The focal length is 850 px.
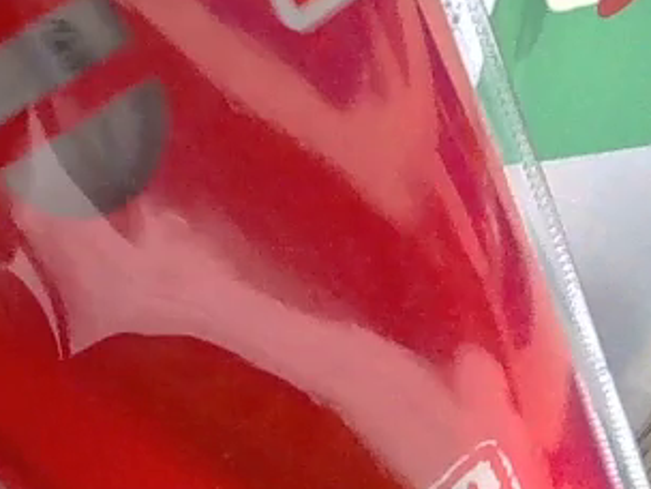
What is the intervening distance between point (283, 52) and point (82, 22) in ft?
0.067

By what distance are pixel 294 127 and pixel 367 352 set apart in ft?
0.083

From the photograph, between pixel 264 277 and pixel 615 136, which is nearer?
pixel 264 277

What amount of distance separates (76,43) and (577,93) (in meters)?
0.106

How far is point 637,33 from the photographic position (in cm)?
15.8

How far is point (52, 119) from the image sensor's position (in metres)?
0.067

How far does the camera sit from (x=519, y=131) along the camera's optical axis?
5.70 inches

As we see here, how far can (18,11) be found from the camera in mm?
64

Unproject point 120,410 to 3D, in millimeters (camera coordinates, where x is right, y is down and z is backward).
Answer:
(-18, 15, -73)

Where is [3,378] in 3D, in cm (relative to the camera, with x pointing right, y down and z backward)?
(-2.6, 1.1, -6.6)

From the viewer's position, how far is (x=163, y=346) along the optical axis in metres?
0.075

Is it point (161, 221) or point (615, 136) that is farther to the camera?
point (615, 136)

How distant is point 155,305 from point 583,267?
17.8 centimetres

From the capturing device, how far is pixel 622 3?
0.150 meters

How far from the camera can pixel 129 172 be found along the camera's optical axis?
72 millimetres

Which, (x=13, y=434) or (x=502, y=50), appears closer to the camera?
(x=13, y=434)

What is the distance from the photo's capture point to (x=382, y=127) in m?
0.089

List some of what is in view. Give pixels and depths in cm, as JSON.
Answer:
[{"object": "pouch", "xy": [153, 314], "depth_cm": 7.5}]
